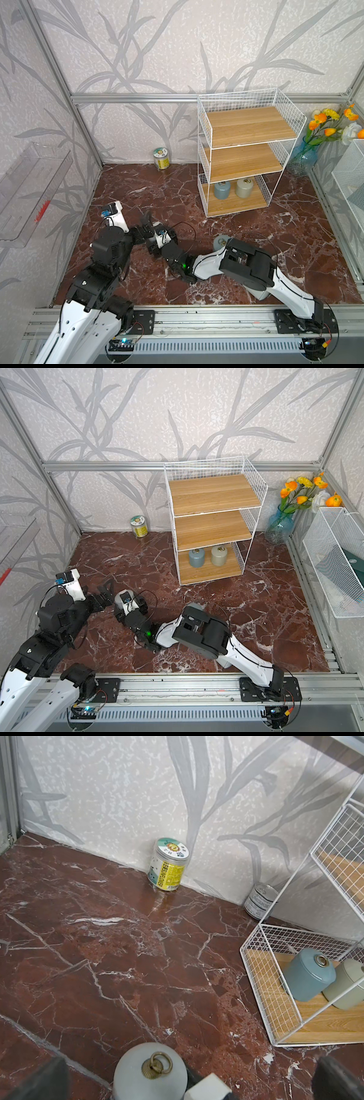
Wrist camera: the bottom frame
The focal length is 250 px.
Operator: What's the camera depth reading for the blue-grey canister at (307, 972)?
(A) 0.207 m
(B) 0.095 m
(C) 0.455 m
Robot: C
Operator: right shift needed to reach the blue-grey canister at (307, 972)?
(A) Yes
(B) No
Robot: A
